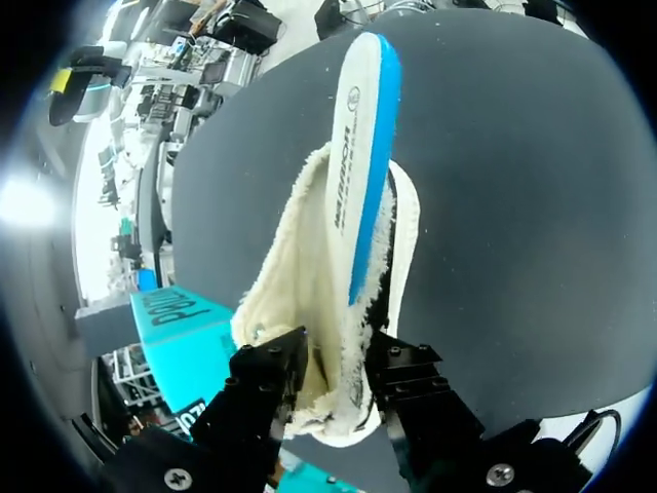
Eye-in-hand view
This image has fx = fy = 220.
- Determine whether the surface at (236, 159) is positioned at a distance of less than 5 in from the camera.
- No.
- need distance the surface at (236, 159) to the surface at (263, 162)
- 2.7 in.
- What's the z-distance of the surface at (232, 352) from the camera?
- 10.6 in.
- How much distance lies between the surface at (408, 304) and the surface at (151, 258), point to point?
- 54.6 in.
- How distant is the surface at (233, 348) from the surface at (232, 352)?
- 0.3 in.
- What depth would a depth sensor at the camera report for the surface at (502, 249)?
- 4.4 in.
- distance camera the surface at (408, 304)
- 6.0 in.
